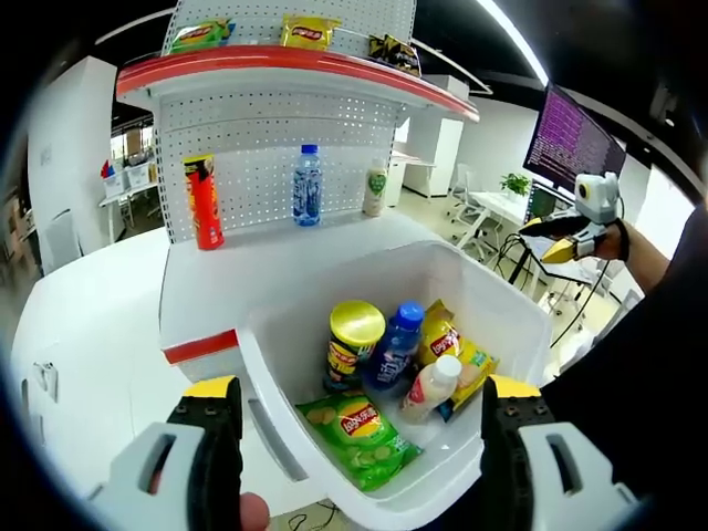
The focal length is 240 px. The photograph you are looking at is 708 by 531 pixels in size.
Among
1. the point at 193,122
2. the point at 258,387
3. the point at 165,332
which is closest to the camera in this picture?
the point at 258,387

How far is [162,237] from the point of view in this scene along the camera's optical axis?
0.74 metres

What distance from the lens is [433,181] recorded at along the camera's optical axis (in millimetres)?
4183

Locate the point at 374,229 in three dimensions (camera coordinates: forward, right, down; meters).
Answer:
(0.619, 0.035, -0.105)

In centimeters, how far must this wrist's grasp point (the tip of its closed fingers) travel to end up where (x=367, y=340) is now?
14.9

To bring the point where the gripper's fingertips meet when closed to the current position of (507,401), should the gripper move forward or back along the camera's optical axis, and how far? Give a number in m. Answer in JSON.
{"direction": "back", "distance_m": 0.061}

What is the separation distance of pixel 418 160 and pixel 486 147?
2023mm

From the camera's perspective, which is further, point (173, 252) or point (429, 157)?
point (429, 157)

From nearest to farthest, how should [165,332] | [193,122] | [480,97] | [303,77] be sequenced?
[165,332] → [303,77] → [193,122] → [480,97]

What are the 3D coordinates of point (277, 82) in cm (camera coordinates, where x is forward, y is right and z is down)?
(32.8, -16.6, -36.7)

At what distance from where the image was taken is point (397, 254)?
0.41 m

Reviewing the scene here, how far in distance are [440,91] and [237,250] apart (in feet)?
1.77

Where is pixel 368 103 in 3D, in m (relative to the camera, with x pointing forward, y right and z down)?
(0.562, 0.022, -0.486)

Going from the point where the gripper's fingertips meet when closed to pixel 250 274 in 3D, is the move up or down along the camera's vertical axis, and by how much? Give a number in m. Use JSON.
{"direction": "up", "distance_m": 0.039}

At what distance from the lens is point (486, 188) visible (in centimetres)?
434.5

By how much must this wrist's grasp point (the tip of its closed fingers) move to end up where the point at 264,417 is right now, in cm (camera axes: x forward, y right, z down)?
(6.9, -9.9, 10.6)

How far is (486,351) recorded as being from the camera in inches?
15.90

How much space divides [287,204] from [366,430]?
570 mm

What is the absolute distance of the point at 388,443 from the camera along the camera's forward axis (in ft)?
0.89

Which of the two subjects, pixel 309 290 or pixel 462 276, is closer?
pixel 309 290

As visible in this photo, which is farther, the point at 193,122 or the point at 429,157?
the point at 429,157

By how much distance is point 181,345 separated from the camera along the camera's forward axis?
0.813ft

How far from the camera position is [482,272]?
39.9 centimetres

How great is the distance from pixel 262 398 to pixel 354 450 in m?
0.20

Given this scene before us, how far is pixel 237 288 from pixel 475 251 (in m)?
2.84

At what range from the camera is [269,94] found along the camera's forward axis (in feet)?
1.36

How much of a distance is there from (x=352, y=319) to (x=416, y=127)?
4741 mm
